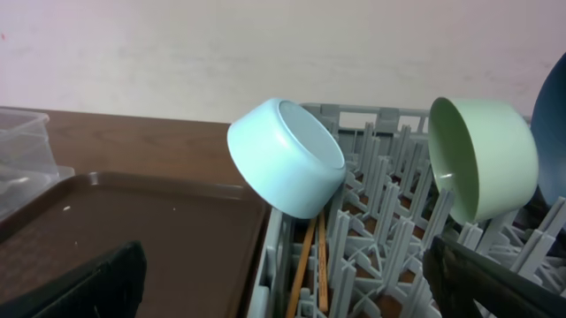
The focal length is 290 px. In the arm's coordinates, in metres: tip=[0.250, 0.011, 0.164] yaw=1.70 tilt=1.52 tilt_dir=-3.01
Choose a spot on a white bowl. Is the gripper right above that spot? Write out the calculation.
White bowl: pixel (287, 159)
Spot straight below the gripper: below the picture
Offset right in the picture ≈ 0.005 m
Offset up in the picture ≈ 0.121 m
Picture right, in the arm's axes = (cos(yaw), sin(yaw)) = (cos(1.70), sin(1.70)) = (-0.129, 0.992)
Picture up, in the arm's axes = (-sin(yaw), cos(yaw)) = (-0.992, -0.129)
Move = offset right * picture right + offset up * picture up = 0.005 * (-0.129, 0.992) + 0.121 * (-0.992, -0.129) = (-0.121, -0.011) m
Goal = tip + move = (0.250, 0.011) + (-0.121, -0.011) = (0.129, 0.000) m
Length of the move = sqrt((-0.121)^2 + (-0.011)^2) = 0.121 m
Lined up (within 0.02 m)? 0.121 >= 0.02, so no
